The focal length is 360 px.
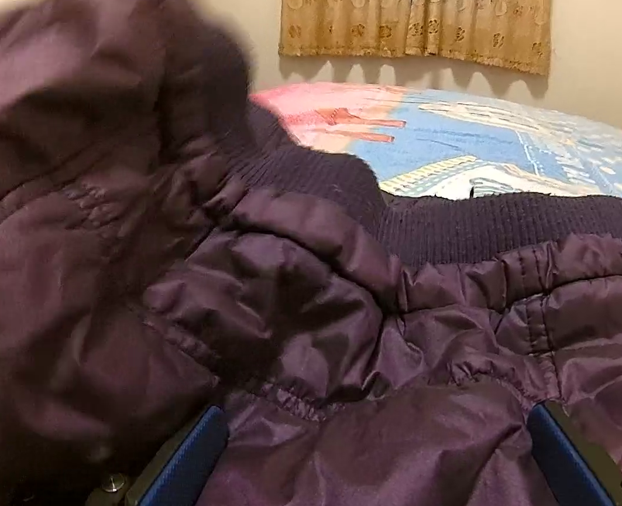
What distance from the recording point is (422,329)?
124 millimetres

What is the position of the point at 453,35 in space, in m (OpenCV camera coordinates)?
(0.614, -1.071, 1.411)

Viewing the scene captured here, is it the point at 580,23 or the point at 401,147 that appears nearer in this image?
the point at 401,147

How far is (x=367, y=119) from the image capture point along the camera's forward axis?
586 mm

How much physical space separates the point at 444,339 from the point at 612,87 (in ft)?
6.486

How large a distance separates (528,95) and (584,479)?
1900mm

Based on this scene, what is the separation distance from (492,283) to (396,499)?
0.302 feet

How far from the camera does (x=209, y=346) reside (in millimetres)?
109

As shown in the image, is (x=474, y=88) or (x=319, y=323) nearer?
(x=319, y=323)

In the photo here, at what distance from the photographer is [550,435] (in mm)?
70

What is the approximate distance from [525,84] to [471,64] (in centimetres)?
28.3

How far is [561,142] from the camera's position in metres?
0.524

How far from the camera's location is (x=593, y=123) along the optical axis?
777mm

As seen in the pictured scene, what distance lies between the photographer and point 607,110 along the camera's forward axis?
4.130 feet

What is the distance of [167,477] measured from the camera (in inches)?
2.70

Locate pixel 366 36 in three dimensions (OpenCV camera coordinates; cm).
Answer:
(22.6, -110.1, 157.9)

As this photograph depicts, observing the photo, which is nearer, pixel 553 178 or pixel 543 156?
pixel 553 178
